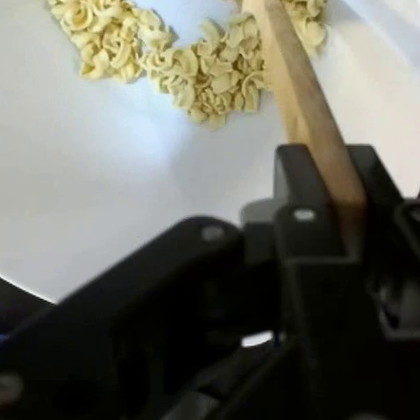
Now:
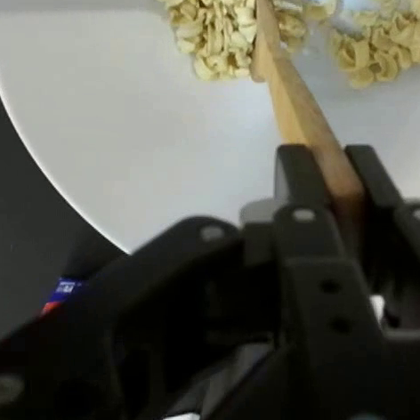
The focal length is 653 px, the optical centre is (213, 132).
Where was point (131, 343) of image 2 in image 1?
on the gripper
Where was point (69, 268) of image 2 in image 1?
out of view
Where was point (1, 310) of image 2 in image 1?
out of view
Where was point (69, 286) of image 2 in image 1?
out of view
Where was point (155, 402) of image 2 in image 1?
on the gripper
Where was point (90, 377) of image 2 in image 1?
on the gripper
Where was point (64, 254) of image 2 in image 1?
out of view
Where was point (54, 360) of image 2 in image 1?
on the gripper
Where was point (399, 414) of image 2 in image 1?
on the gripper
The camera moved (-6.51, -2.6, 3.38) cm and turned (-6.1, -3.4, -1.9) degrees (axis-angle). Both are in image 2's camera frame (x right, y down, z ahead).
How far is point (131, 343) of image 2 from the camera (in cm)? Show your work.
Match in image 1: it moves with the camera, so can't triangulate
Depth by eye ≈ 9.6 cm
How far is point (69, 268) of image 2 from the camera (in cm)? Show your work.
Match in image 1: out of view, so can't triangulate
Depth by eye ≈ 65.2 cm
